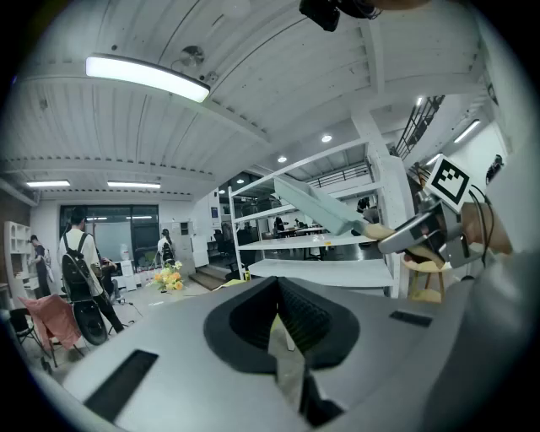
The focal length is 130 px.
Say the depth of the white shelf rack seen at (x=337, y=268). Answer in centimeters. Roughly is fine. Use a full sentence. In camera coordinates, the white shelf rack seen at (x=337, y=268) has a depth of 133 cm.
